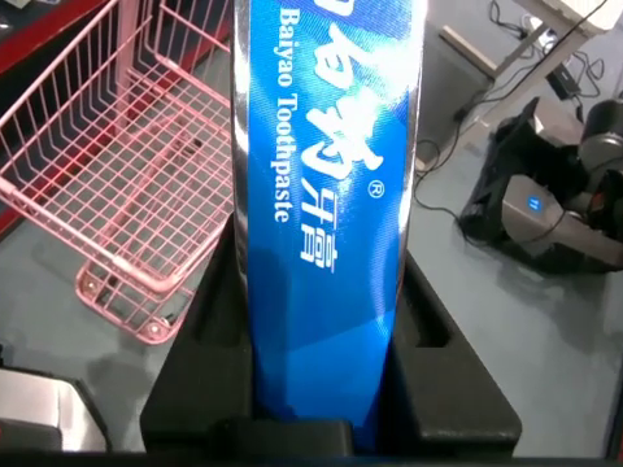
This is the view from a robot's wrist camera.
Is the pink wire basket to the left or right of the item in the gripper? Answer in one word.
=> Left
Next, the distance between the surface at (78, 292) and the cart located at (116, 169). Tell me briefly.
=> About 43 centimeters.
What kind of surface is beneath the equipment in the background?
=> It is a smooth grey floor.
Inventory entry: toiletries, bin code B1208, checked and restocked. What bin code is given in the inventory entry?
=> The bin code is B1208.
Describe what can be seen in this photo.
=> A shiny blue package with white lettering is held between black gripper jaws, above a grey floor. A pink wire cart or basket stands to the left, and a black and grey device is on the right. Some dark cables run across the floor near the top right.
